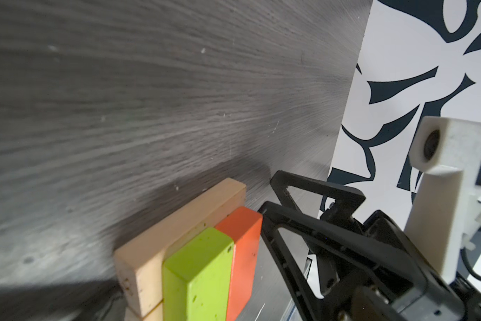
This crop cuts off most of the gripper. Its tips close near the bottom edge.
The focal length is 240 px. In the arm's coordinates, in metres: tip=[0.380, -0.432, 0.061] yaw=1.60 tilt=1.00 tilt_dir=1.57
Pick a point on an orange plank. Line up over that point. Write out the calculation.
Orange plank: at (242, 225)
Spot straight below the gripper: (209, 288)
Gap right in the image: about 0.032 m
Gap up in the image: about 0.007 m
Image right, in the arm's axes = (cos(yaw), sin(yaw)) = (cos(1.60), sin(1.60)) = (-0.029, 1.000)
Image up, in the arm's axes = (-sin(yaw), cos(yaw)) = (-1.000, -0.029)
Move = gap right * image right + gap up * image up = 0.032 * (-0.029, 1.000) + 0.007 * (-1.000, -0.029) = (-0.008, 0.032) m
Goal = tip + move = (0.380, -0.432) + (-0.008, 0.032) = (0.372, -0.400) m
Distance to move = sqrt((-0.008)^2 + 0.032^2) = 0.033 m
Lined up to begin with (within 0.02 m)? 0.033 >= 0.02, so no
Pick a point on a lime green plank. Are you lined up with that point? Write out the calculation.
Lime green plank: at (197, 269)
Spot straight below the gripper: (209, 288)
Gap right in the image: about -0.004 m
Gap up in the image: about 0.013 m
Image right, in the arm's axes = (cos(yaw), sin(yaw)) = (cos(1.60), sin(1.60)) = (-0.029, 1.000)
Image up, in the arm's axes = (-sin(yaw), cos(yaw)) = (-1.000, -0.029)
Move = gap right * image right + gap up * image up = -0.004 * (-0.029, 1.000) + 0.013 * (-1.000, -0.029) = (-0.013, -0.004) m
Goal = tip + move = (0.380, -0.432) + (-0.013, -0.004) = (0.367, -0.436) m
Distance to move = sqrt((-0.013)^2 + (-0.004)^2) = 0.014 m
Lined up (within 0.02 m)? 0.014 < 0.02, so yes
